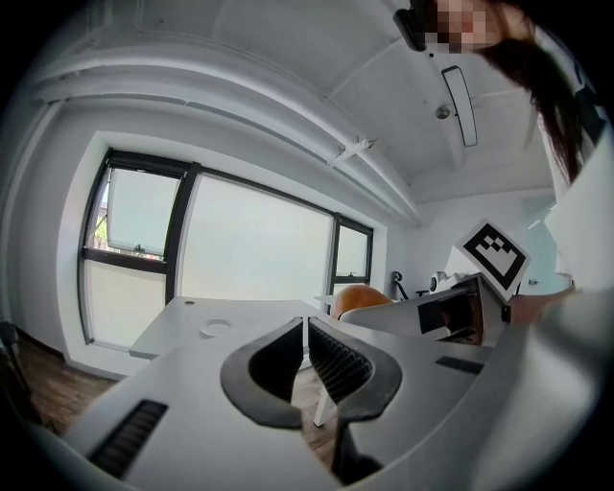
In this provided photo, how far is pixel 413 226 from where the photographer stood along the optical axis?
2588 mm

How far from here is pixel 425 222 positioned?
2252 millimetres

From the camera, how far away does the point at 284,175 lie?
1.154 m

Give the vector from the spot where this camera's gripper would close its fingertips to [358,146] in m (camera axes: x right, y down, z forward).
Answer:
(0.377, -0.806, 0.822)

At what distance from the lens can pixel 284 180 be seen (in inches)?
48.15

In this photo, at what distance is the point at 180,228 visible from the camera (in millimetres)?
901

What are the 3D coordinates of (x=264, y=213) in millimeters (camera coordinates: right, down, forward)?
(-431, -330, 1412)

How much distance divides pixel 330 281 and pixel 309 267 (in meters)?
0.337

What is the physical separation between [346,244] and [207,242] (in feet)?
5.657

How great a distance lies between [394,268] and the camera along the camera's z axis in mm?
2348

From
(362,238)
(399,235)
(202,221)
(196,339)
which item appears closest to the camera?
(196,339)

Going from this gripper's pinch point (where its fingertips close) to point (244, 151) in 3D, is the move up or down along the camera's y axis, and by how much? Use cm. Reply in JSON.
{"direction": "up", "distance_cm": 78.0}

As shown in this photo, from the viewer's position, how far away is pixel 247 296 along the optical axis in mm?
1289

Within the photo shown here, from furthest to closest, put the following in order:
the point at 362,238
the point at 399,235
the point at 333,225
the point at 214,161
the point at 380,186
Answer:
the point at 399,235, the point at 362,238, the point at 333,225, the point at 380,186, the point at 214,161

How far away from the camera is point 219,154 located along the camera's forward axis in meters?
0.872

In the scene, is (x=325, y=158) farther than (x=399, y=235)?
No

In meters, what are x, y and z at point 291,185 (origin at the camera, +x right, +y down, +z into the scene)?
(-0.150, -0.574, 1.310)

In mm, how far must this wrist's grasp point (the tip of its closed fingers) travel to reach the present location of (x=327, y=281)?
1758

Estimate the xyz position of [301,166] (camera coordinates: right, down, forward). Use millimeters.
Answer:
(-50, -748, 1258)

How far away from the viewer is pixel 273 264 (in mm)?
1460

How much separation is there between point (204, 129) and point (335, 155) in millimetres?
1056

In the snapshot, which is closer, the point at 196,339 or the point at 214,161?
the point at 196,339

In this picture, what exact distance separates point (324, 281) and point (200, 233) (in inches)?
58.11

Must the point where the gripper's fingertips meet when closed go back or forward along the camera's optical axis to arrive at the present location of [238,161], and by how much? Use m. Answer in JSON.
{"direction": "forward", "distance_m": 0.854}

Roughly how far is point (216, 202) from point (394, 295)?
3.031 meters

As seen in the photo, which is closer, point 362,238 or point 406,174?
point 362,238

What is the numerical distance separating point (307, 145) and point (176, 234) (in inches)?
48.57
